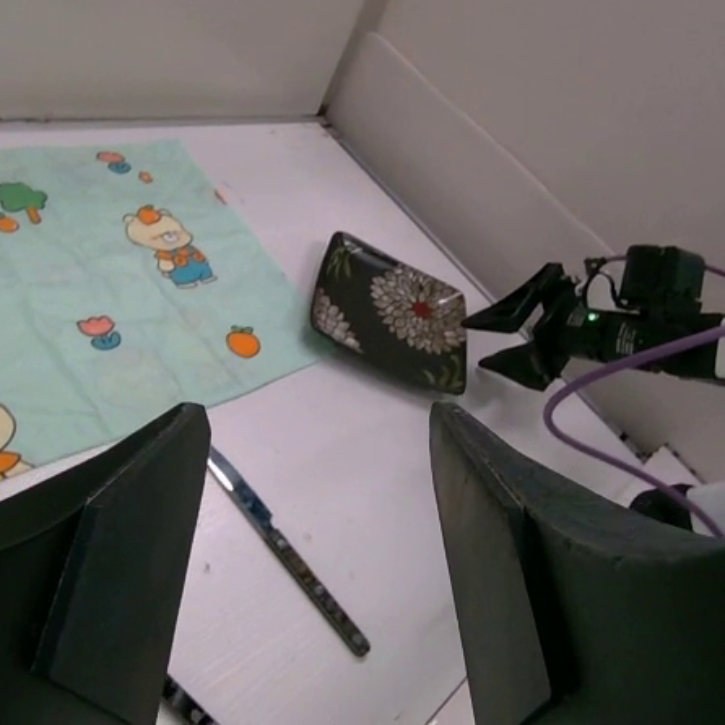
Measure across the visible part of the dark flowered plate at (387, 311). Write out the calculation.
True size ≈ 19.5 cm
Edge pixels: (317, 279), (465, 353)
Size in the image = √((465 − 317)² + (353 − 279)²) = 165 px
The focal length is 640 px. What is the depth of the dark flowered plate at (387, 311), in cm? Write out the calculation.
Depth = focal length × true size / size in the image = 640 × 19.5 / 165 = 75.6 cm
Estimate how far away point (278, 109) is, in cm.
100.2
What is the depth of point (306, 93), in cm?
101.9
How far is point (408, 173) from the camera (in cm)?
100.2
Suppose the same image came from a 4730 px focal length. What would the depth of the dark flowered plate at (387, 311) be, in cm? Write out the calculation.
Depth = focal length × true size / size in the image = 4730 × 19.5 / 165 = 559.0 cm
